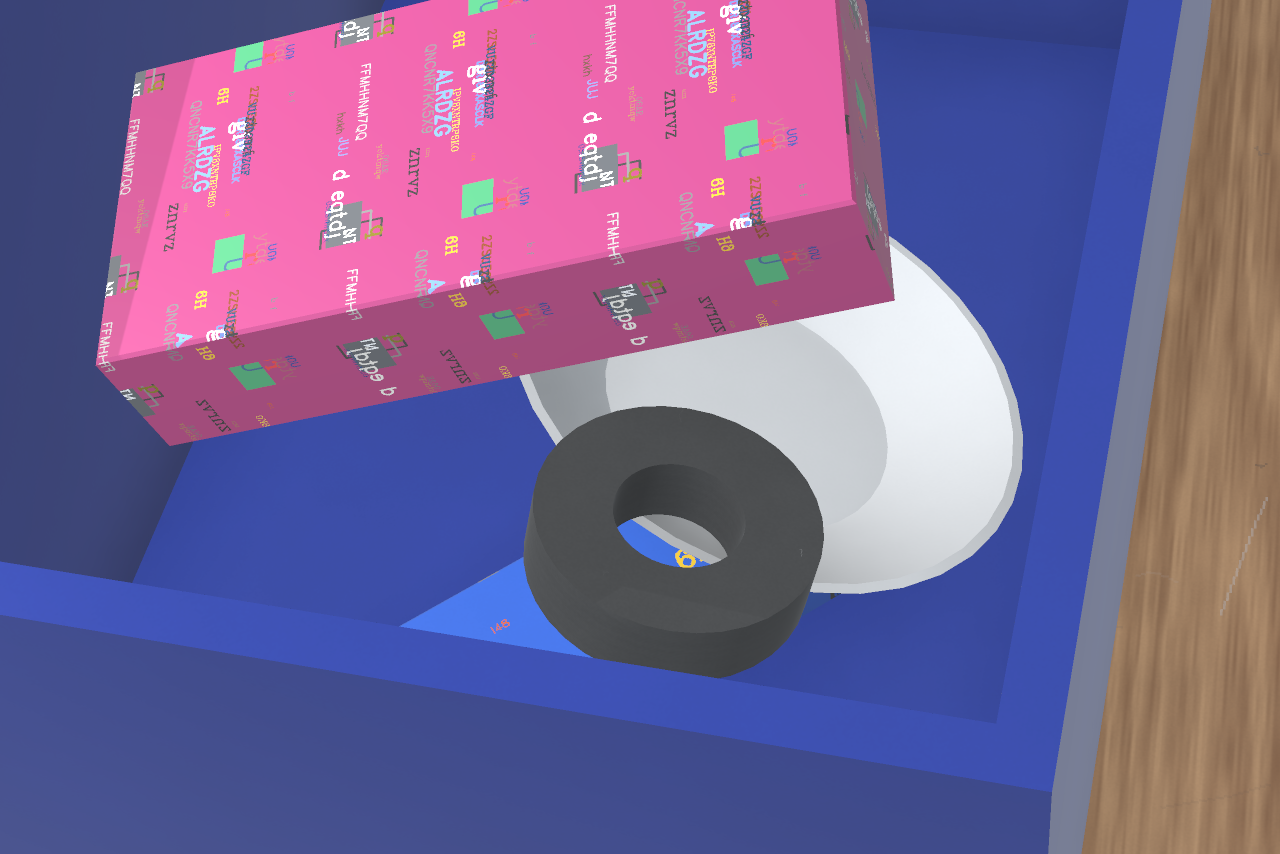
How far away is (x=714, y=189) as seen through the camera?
19.18 inches

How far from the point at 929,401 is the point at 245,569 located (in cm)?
21.1

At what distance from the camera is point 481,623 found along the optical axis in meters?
0.635

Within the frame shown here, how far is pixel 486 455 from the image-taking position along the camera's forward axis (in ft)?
2.338

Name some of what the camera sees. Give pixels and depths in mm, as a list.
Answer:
- box [485,200]: 506 mm

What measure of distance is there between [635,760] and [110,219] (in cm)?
30.5

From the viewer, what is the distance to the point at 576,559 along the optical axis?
21.13 inches

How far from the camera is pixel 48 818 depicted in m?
0.515

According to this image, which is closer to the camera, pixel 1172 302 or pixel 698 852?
pixel 698 852

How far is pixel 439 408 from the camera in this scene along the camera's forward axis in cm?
72.5

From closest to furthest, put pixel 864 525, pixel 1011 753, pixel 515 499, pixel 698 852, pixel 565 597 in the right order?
pixel 1011 753 < pixel 698 852 < pixel 565 597 < pixel 864 525 < pixel 515 499

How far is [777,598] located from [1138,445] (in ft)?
0.456

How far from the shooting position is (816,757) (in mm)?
399

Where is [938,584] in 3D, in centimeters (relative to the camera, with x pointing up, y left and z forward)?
(-4.5, -8.6, 66.7)

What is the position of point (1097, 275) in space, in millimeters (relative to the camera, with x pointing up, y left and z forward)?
(29, -89, 451)

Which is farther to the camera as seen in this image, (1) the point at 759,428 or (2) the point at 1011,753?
(1) the point at 759,428

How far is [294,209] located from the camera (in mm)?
523

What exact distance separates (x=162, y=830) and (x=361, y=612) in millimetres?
185
